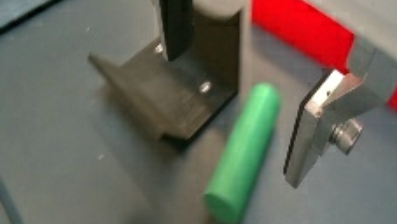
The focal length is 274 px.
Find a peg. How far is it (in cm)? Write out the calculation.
Location: (243, 153)
Opposite edges: (227, 147), (263, 160)
Size in the image = sqrt((263 - 227)**2 + (160 - 147)**2) = 38 px
Real size ~ 3.3 cm
Depth = focal length * real size / size in the image = 274 * 3.3 / 38 = 23.8 cm
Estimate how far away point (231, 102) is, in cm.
29.3
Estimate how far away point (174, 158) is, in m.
0.261
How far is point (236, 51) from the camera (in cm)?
26.4
